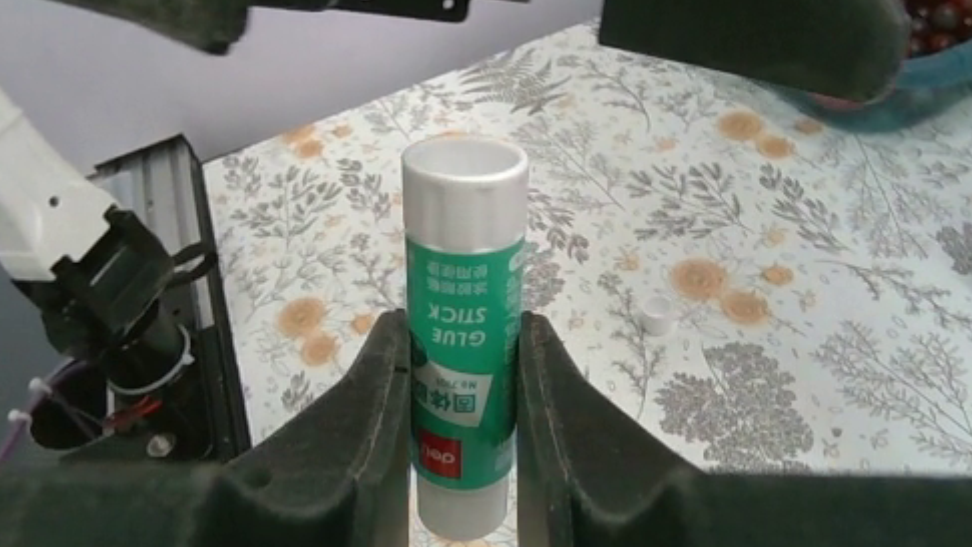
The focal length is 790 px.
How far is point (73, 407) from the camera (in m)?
0.595
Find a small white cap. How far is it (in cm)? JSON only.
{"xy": [459, 515], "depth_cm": 13.5}
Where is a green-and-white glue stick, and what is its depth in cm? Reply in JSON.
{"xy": [463, 181], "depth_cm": 11.4}
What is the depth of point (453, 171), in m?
0.116
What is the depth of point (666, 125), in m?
0.702
